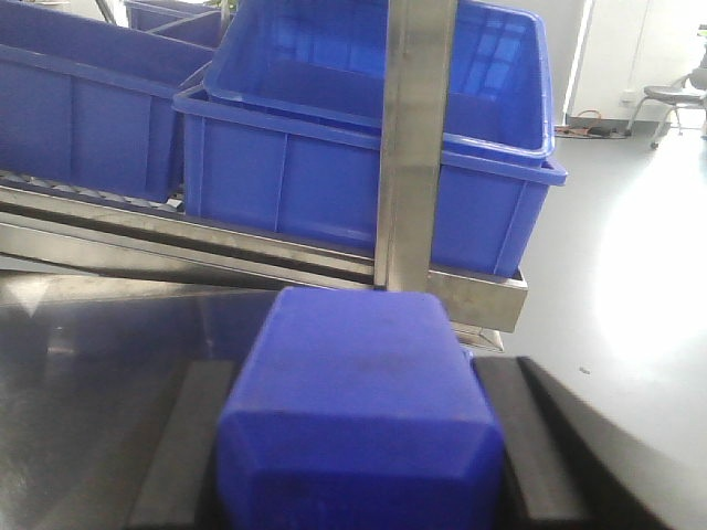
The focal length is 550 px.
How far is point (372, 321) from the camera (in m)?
0.11
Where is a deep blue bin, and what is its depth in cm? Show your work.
Pixel: (357, 424)
Endpoints: (224, 409), (491, 409)
Apparent span = 491 - 224 = 267 px
True span ≈ 3.9 cm
Depth = focal length * true span / apparent span = 550 * 3.9 / 267 = 8.0 cm
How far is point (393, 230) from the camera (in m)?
0.59
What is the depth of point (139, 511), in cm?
7.1
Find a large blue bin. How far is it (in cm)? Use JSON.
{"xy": [288, 176], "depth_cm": 65.5}
